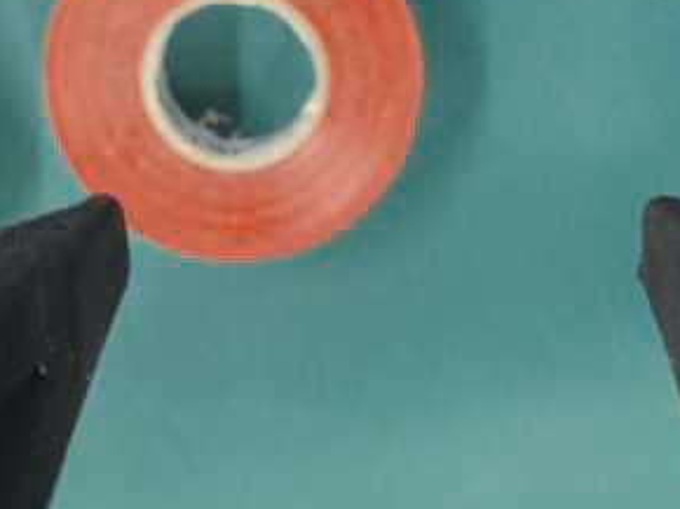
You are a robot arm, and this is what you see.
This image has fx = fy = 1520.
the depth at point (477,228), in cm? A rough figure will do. 32 cm
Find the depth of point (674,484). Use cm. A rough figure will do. 34 cm
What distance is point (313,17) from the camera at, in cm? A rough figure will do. 29 cm
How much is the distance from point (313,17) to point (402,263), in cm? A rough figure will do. 6 cm
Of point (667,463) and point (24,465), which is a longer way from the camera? point (667,463)
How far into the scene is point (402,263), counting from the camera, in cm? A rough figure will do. 32 cm
